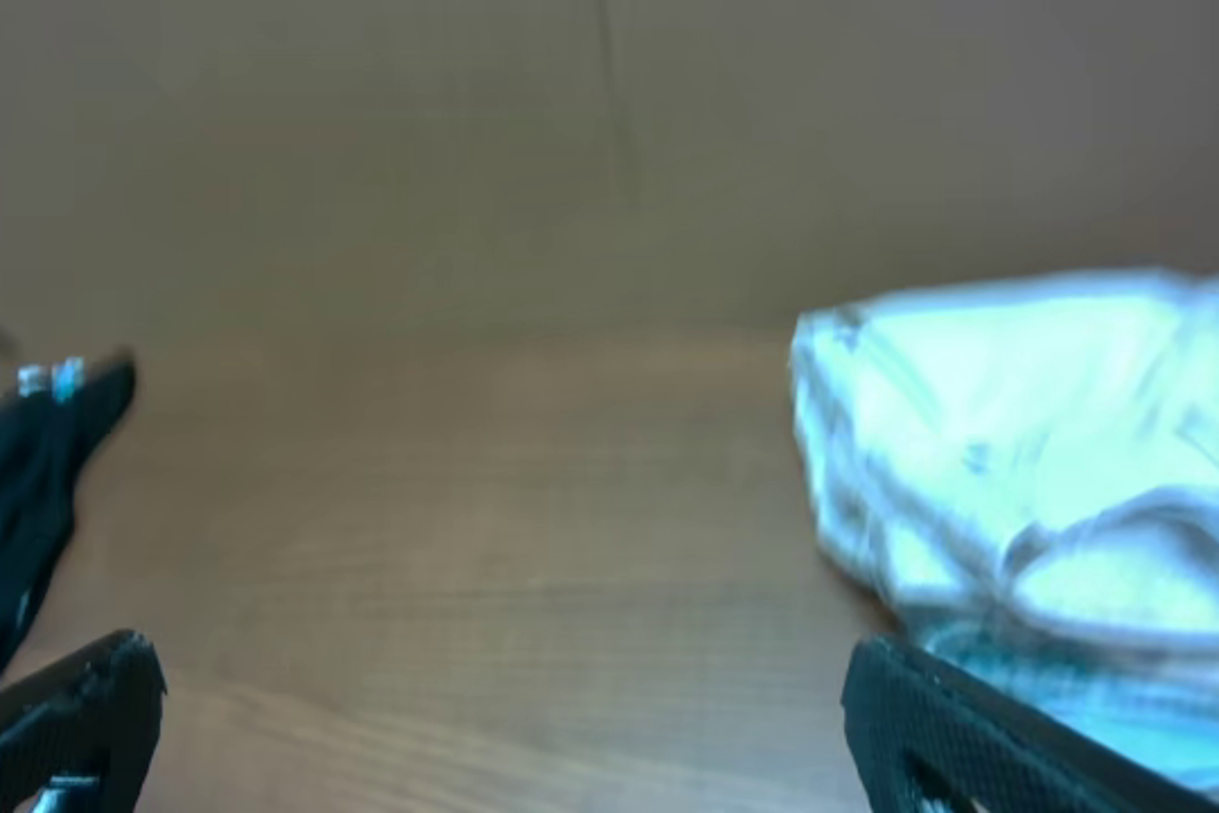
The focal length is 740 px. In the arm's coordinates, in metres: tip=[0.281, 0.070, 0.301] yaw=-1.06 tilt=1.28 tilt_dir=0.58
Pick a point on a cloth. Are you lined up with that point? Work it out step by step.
Cloth: pixel (1012, 405)
Going straight down, the gripper lands: below the image
Error right in the image ≈ 0.230 m
Error up in the image ≈ 0.251 m
Image right, in the arm's axes = (cos(yaw), sin(yaw)) = (cos(-1.06), sin(-1.06)) = (0.489, -0.872)
Image up, in the arm's axes = (-sin(yaw), cos(yaw)) = (0.872, 0.489)
Move = error right × image right + error up × image up = 0.230 × (0.489, -0.872) + 0.251 × (0.872, 0.489) = (0.331, -0.078) m
New position = tip + move = (0.281, 0.070) + (0.331, -0.078) = (0.612, -0.008) m
Distance to move = √(0.331² + (-0.078)²) = 0.340 m
Lined up (within 0.02 m)? 0.340 ≥ 0.02, so no
